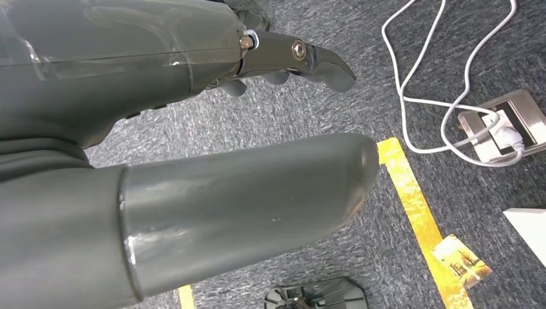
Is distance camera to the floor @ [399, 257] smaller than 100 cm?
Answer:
yep
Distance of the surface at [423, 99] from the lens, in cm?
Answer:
Estimated at 57.6 cm.
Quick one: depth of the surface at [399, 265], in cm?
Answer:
Close to 54.8 cm.
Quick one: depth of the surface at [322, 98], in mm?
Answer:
676 mm from the camera.
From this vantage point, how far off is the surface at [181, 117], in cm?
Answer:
About 86.4 cm.
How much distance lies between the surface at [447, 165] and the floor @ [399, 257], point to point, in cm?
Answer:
Around 20.6 cm.
